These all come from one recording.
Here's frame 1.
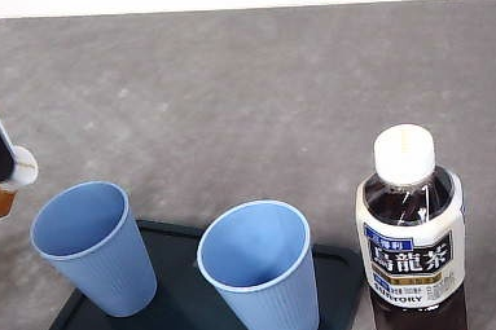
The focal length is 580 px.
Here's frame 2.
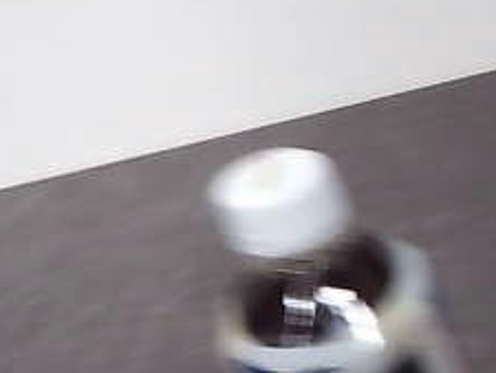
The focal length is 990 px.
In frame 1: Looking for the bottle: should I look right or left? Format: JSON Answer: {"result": "right"}
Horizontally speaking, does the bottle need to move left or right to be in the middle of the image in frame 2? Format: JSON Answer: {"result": "left"}
